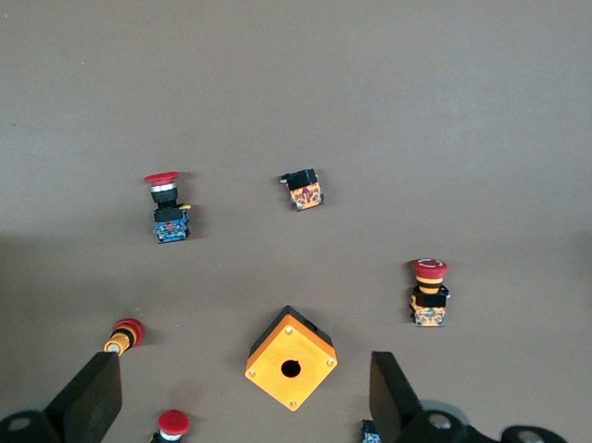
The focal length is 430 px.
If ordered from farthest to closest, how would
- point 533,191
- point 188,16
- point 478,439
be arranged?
1. point 533,191
2. point 188,16
3. point 478,439

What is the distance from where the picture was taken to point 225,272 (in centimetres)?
51.1

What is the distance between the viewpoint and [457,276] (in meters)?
0.516

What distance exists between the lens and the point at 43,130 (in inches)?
18.97

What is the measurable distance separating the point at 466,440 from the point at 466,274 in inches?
17.48

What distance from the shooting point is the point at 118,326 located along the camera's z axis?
1.678 feet

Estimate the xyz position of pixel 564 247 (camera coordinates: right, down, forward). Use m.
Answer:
(0.319, 0.031, 0.513)

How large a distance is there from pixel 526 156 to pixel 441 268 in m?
0.164

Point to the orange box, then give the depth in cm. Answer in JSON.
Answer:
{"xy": [291, 360], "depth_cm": 46.9}

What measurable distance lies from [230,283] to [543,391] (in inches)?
16.36

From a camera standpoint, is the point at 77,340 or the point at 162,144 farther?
the point at 77,340

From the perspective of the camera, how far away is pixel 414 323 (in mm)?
524

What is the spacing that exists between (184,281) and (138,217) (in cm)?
9.5

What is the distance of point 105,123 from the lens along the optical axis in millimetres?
482

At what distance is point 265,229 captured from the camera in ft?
1.653

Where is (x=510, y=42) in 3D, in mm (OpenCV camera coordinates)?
(238, -199, 476)

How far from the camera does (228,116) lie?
0.483 m

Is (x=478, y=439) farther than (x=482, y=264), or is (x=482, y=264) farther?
(x=482, y=264)
